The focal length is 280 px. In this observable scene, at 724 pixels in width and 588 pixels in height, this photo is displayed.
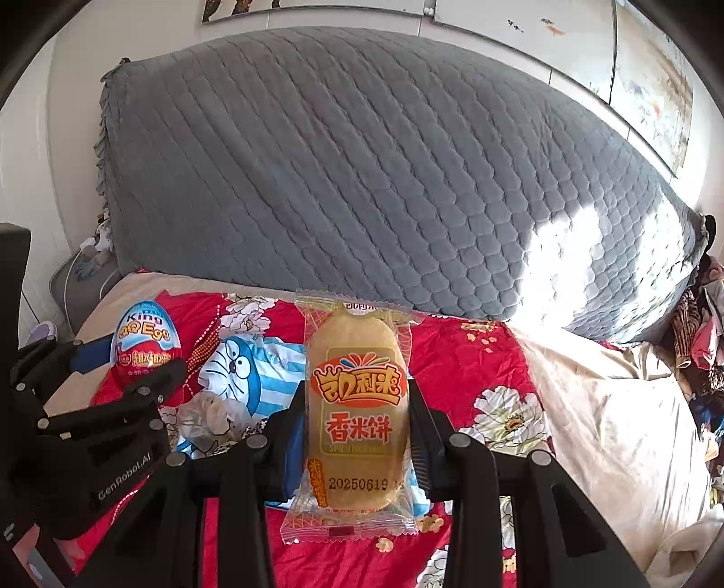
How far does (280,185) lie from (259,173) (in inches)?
2.02

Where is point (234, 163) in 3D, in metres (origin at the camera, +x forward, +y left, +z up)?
(0.449, 0.246, 0.298)

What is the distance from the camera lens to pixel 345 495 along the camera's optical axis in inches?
3.17

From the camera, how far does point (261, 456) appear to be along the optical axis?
0.070 metres

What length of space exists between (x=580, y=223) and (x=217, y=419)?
2.650 feet

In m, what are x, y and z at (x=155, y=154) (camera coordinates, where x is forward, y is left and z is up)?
(0.416, 0.453, 0.358)

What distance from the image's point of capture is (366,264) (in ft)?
1.894

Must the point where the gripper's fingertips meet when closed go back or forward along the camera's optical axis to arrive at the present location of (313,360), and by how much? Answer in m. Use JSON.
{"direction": "back", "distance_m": 0.026}

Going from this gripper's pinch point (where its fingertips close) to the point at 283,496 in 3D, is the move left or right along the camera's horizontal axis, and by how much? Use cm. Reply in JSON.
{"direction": "left", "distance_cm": 2.2}

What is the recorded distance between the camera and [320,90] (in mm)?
378

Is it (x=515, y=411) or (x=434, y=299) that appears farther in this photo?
(x=434, y=299)

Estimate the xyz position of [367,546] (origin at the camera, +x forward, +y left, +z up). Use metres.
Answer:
(0.258, -0.010, -0.289)

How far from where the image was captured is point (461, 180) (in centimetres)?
46.8

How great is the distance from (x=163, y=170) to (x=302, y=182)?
0.336 metres

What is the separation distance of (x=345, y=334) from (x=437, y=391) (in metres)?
0.370

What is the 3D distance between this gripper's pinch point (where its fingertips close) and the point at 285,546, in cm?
29.3

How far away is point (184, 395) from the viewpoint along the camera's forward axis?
0.364 meters

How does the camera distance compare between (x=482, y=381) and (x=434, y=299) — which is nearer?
(x=482, y=381)

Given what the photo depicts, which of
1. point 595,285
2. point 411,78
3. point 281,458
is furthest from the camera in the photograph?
point 595,285

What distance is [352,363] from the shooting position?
3.94 inches

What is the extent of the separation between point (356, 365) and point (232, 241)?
1.833 ft

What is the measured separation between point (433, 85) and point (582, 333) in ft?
2.568

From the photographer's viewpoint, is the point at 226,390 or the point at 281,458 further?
the point at 226,390

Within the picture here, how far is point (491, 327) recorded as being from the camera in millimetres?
546

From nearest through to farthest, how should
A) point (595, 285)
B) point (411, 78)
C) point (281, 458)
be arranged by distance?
point (281, 458) < point (411, 78) < point (595, 285)

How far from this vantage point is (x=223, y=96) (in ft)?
1.185

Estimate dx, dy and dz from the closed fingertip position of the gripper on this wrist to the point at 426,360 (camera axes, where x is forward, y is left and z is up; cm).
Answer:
(34.4, -11.7, -4.3)
